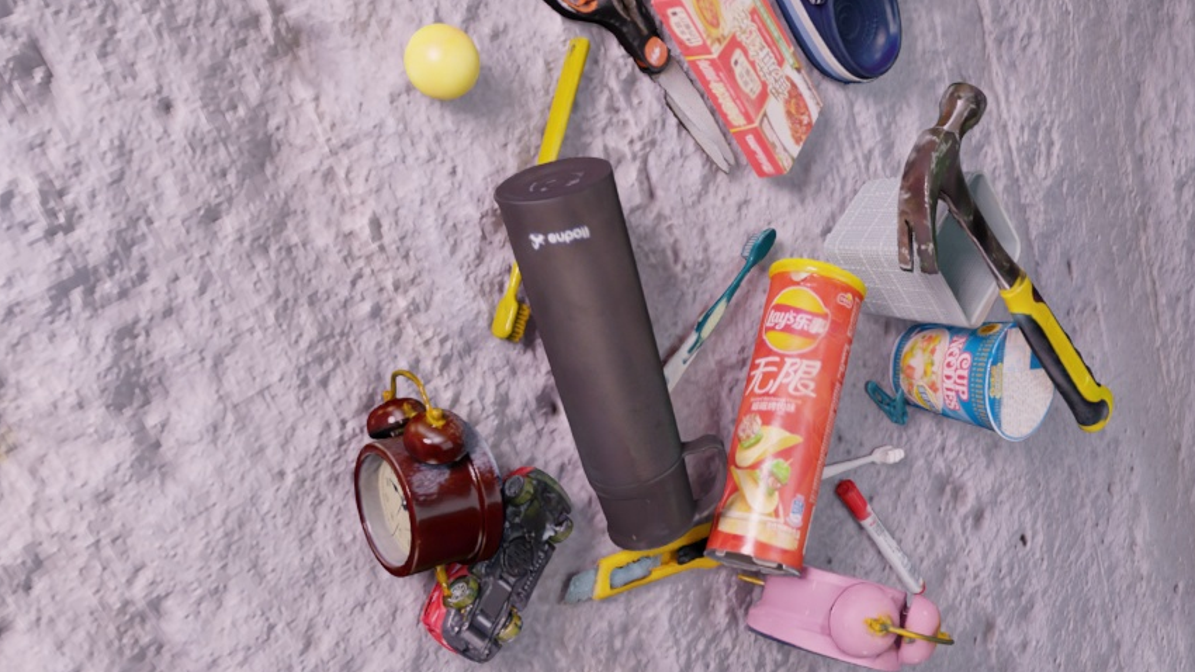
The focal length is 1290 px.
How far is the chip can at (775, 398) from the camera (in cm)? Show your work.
Edges: (822, 260), (751, 571)
Real size parallel to the image plane ~ 22.4 cm
Size in pixels = sqrt((822 - 751)**2 + (571 - 260)**2) = 319 px
Depth = focal length * real size / size in pixels = 1290 * 22.4 / 319 = 90.6 cm
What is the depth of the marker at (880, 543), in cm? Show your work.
Edges: (840, 480), (920, 594)
Real size parallel to the image plane ~ 11.4 cm
Size in pixels = sqrt((920 - 840)**2 + (594 - 480)**2) = 139 px
Depth = focal length * real size / size in pixels = 1290 * 11.4 / 139 = 105.8 cm
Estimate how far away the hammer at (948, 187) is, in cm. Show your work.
Edges: (950, 83), (1097, 431)
Real size parallel to the image plane ~ 27.9 cm
Size in pixels = sqrt((1097 - 950)**2 + (431 - 83)**2) = 378 px
Depth = focal length * real size / size in pixels = 1290 * 27.9 / 378 = 95.2 cm
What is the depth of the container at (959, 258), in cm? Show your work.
Edges: (823, 249), (1022, 249)
Real size parallel to the image plane ~ 15.1 cm
Size in pixels = 1022 - 823 = 199 px
Depth = focal length * real size / size in pixels = 1290 * 15.1 / 199 = 97.9 cm
